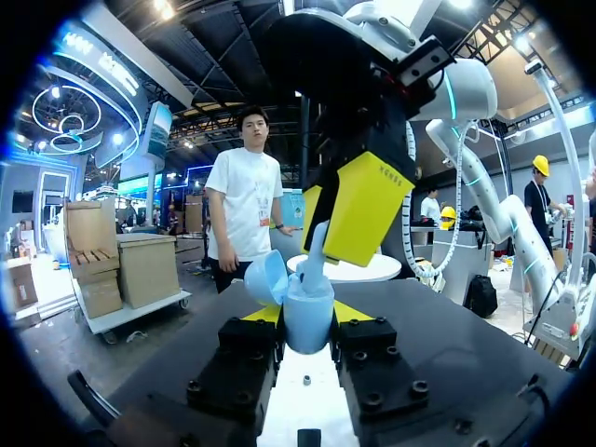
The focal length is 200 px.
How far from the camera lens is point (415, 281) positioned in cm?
62.9

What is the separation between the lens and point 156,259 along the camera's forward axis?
1.31 metres

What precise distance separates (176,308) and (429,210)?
13.287ft

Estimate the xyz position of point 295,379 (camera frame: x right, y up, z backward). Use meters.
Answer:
(-0.015, -0.207, -0.209)

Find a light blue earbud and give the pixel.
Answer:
[318, 250]

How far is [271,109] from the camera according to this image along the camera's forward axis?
4762 millimetres

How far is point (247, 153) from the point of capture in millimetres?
987

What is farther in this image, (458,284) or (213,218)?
(458,284)

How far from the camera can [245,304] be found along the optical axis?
18.98 inches

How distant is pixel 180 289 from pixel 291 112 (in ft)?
16.96

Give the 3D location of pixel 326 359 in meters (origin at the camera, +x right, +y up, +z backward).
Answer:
(0.030, -0.205, -0.255)

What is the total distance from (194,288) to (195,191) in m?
4.63

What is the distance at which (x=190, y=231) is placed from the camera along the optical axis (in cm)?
561.8

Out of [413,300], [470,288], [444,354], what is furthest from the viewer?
[470,288]

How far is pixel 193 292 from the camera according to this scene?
2082 mm

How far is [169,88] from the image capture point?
214.4 centimetres

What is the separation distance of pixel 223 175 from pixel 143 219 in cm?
279.5

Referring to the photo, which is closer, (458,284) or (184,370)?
(184,370)
